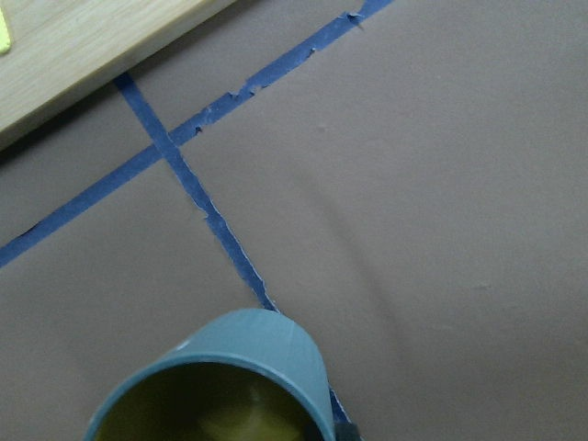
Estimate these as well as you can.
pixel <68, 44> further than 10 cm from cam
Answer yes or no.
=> Yes.
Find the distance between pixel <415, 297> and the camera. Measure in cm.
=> Close to 24 cm.
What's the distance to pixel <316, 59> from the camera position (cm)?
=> Close to 24 cm.
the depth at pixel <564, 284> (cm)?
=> The depth is 23 cm.
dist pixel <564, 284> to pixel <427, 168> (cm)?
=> Estimated: 10 cm.
